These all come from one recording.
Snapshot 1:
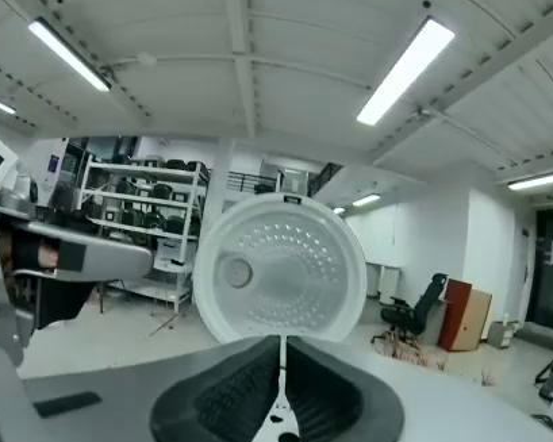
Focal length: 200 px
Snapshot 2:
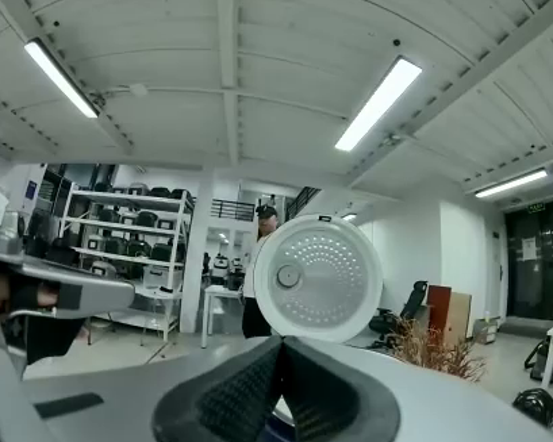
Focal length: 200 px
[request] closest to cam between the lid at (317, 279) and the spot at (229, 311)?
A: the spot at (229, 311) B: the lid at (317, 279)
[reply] B
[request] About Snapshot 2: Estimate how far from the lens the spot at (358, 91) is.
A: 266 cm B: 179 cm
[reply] B
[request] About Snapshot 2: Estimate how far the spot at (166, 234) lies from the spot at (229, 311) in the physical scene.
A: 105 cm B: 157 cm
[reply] B
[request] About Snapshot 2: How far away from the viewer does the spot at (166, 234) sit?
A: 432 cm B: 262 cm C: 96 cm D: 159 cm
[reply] B
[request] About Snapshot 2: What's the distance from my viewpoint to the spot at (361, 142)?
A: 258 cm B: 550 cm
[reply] A
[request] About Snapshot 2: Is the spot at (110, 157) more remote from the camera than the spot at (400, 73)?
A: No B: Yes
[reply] B
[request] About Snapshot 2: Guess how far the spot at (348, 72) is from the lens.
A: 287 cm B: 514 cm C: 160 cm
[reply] C
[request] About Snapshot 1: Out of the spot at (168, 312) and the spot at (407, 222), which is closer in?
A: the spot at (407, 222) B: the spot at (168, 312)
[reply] B
